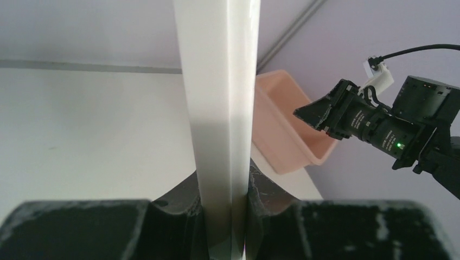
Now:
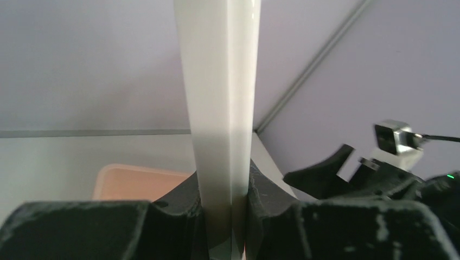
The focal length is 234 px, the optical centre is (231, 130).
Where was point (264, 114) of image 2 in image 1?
[261, 55]
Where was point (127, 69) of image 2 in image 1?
out of view
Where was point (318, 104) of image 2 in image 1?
[327, 43]
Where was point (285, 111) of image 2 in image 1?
[285, 52]
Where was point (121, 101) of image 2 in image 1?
[79, 19]
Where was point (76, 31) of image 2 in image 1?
out of view
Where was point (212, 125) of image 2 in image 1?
moved
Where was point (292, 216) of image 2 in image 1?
on the gripper
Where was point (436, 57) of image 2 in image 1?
out of view
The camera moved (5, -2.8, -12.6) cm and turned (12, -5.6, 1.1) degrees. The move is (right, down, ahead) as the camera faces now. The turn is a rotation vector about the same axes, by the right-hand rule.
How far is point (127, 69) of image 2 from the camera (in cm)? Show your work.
Match in image 1: out of view, so can't triangulate
Estimated depth ≈ 55.7 cm
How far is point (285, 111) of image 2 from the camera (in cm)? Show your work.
Match in image 1: (285, 52)
Lens distortion: small
Without the rotation = (285, 52) rotated by (-12, 5.6, -1.1) degrees = (306, 101)
Parallax in x = 306 - 285 = 21 px
Pixels from centre = 306 - 231 = 75 px
Depth = (focal length × move right - pixels from centre × move ahead) / parallax = (234 × 5 - 75 × (-12.6)) / 21 = (1170 - (-945)) / 21 = 2115 / 21 = 100.7 cm
